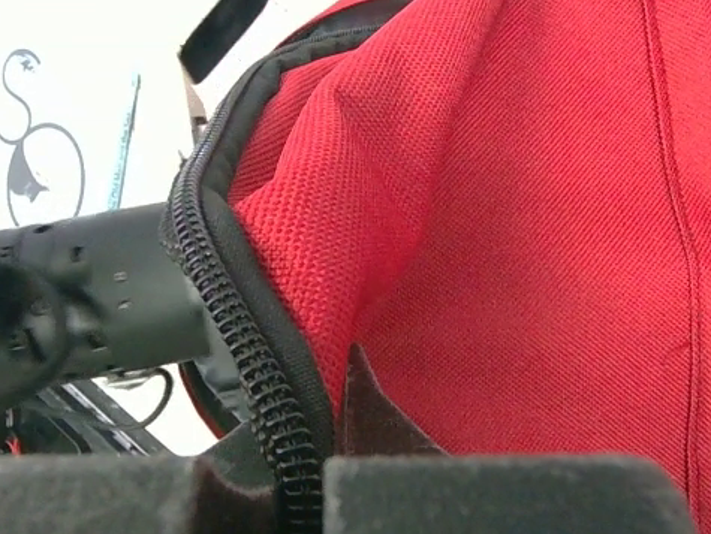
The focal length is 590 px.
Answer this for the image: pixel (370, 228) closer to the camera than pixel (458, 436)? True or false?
true

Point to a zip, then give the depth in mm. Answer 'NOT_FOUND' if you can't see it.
(247, 352), 96 millimeters

